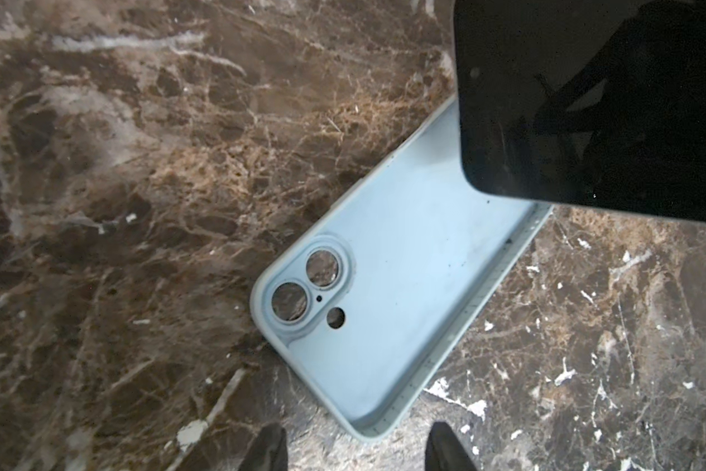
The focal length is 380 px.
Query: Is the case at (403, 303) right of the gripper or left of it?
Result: Confirmed: right.
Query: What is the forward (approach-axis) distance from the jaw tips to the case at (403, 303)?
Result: 6.9cm forward.
